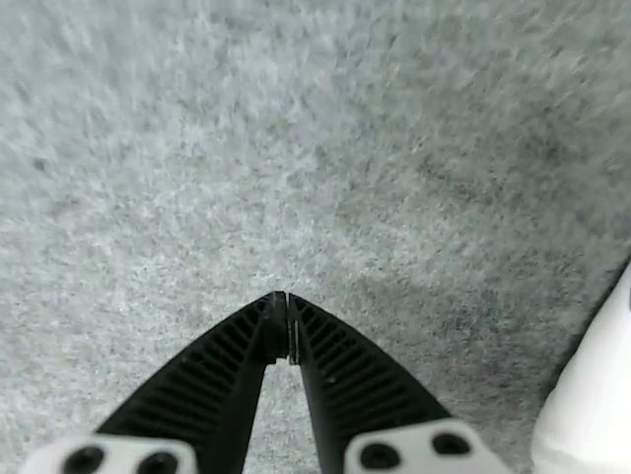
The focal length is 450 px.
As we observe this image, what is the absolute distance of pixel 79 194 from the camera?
0.141m

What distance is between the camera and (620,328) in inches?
5.88

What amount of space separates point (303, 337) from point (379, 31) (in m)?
0.081

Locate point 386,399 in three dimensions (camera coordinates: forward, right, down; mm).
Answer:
(89, 16, 33)

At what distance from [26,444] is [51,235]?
0.395ft

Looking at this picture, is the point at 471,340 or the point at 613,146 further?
the point at 471,340

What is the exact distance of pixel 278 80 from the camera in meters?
0.124

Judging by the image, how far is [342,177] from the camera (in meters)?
0.137

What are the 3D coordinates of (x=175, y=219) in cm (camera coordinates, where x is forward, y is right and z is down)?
(14.5, -4.1, -0.4)

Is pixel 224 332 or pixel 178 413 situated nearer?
pixel 178 413

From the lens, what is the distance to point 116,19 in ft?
0.388

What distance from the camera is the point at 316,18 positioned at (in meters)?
0.117

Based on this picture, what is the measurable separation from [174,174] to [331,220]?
2.02 inches

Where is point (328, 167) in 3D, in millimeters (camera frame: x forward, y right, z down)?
(136, 8, -20)

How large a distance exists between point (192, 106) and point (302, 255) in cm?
5.8

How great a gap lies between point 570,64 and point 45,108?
145mm

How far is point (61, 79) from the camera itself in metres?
0.125

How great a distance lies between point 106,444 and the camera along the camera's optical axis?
2.92 inches

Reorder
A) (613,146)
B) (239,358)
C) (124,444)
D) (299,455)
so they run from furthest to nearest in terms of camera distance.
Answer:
(299,455), (613,146), (239,358), (124,444)

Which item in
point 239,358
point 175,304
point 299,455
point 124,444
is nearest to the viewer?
point 124,444

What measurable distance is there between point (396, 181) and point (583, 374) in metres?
0.101

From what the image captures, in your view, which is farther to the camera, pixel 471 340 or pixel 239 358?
pixel 471 340

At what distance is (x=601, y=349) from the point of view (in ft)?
0.510
